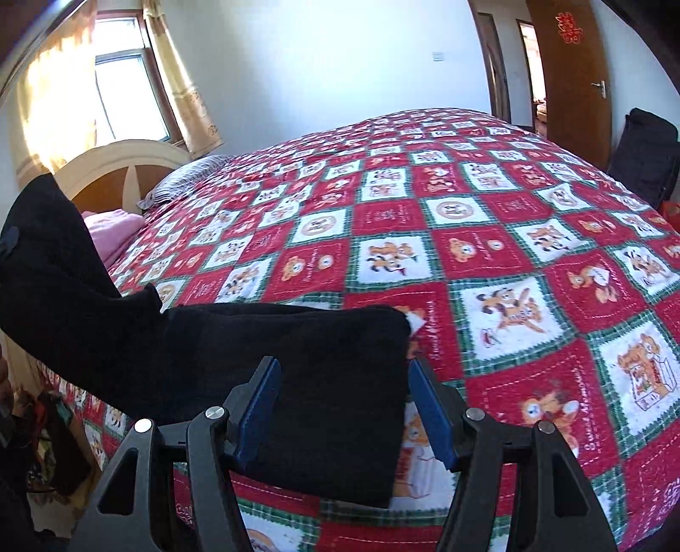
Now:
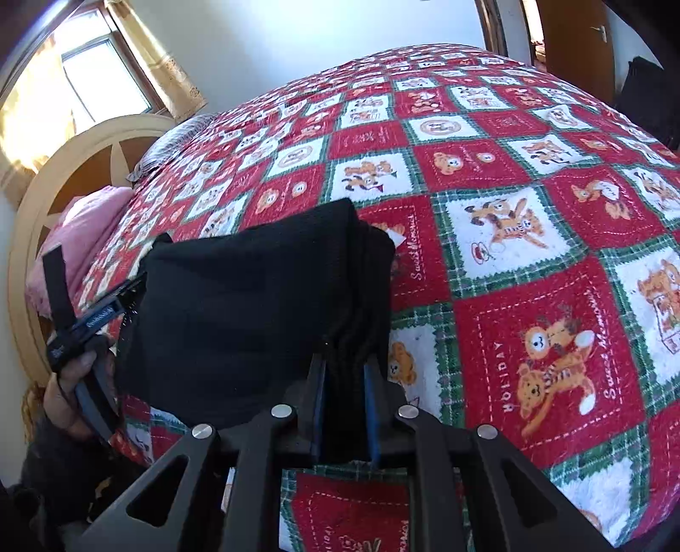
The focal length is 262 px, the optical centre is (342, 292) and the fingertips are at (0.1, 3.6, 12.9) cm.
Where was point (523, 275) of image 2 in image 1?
[523, 357]
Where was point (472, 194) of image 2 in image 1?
[483, 282]
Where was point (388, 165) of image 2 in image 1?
[409, 248]
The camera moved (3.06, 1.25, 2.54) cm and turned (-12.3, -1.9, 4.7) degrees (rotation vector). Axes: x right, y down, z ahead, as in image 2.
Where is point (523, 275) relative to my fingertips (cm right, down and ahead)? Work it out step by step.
Match in image 1: (523, 357)
Lens distortion: too large to triangulate
Depth ~ 12.2 cm
Right of the camera ~ 10.2 cm
Down from the camera ~ -0.9 cm
From the fingertips = (right, down, depth) - fingertips = (10.2, -0.9, 12.2) - (0.1, 3.6, 12.9) = (10.1, -4.5, -0.7) cm
If I closed now, would that point be between the fingertips? no
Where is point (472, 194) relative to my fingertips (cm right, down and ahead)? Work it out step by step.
Match in image 1: (483, 282)
Lens distortion: large, but it has little effect on this depth
Corrected for the turn = (483, 282) rotated by (12.3, 1.9, -4.7) degrees = (496, 211)
Disparity in x = 496 - 472 = 24 px
Pixels from centre = 496 - 342 = 154 px
Depth = (focal length * move right - pixels from centre * move ahead) / disparity = (262 * 3.06 - 154 * 2.54) / 24 = (801.72 - 391.16) / 24 = 410.56 / 24 = 17.1 cm
Right of the camera ~ 9.8 cm
Down from the camera ~ -7.4 cm
From the fingertips = (right, down, depth) - fingertips = (9.8, -7.4, 17.1) - (0.1, 3.6, 12.9) = (9.7, -11.0, 4.2) cm
If I closed now, would that point be between the fingertips? no
